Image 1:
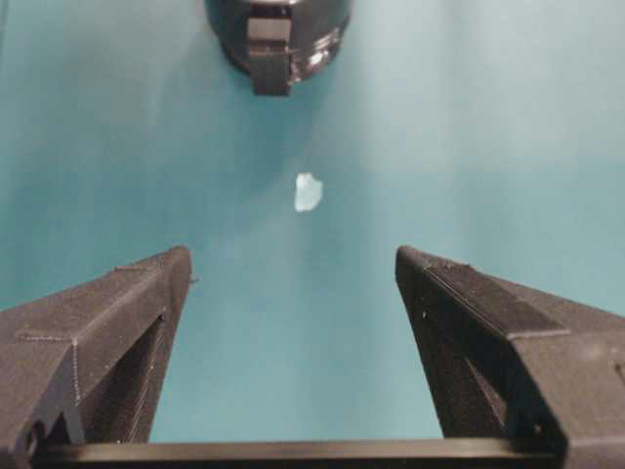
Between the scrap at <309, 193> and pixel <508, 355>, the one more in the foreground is pixel <508, 355>.
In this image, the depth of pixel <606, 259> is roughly 27.8 centimeters.
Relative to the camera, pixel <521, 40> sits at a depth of 31.4 centimeters.
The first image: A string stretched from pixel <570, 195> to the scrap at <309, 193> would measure 12.2 centimeters.
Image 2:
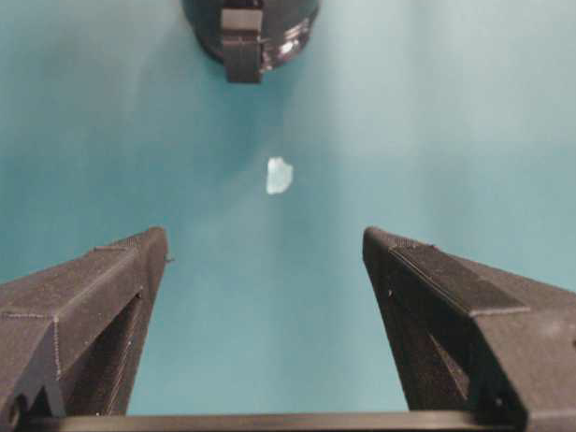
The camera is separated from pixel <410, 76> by 30.7 centimeters.
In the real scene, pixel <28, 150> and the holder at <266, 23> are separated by 13.4 centimeters, point to point.
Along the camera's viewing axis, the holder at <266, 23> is 25.9 centimeters out.
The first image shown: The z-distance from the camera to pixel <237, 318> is 27.2 centimeters.
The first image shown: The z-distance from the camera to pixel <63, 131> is 30.0 centimeters.
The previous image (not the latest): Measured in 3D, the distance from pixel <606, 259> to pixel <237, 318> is 16.8 centimeters.
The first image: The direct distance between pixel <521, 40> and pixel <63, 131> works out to 23.2 centimeters.
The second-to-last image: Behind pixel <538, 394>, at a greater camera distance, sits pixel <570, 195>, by 19.8 centimeters.
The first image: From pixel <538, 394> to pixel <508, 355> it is 1.0 centimeters.
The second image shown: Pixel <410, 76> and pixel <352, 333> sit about 13.5 centimeters from each other.
